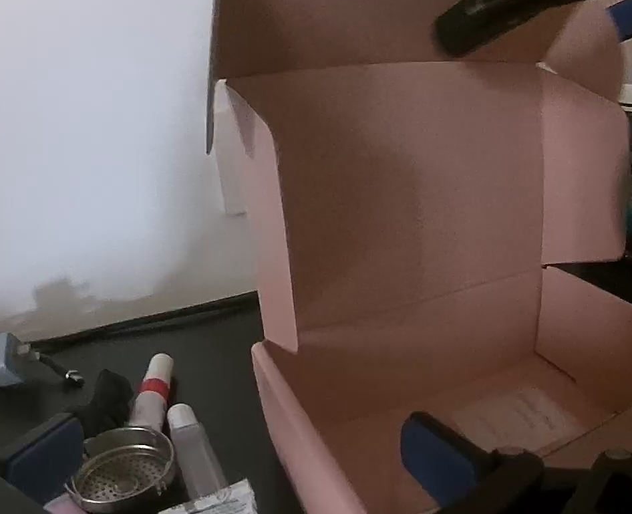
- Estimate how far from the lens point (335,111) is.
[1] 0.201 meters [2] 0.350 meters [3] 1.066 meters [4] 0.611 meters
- 1
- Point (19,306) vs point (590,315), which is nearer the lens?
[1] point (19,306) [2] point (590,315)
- 2
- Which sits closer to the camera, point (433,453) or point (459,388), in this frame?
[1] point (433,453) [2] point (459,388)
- 1
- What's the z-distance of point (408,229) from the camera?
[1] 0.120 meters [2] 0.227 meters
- 2
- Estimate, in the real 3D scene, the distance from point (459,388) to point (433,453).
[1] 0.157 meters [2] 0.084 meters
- 1
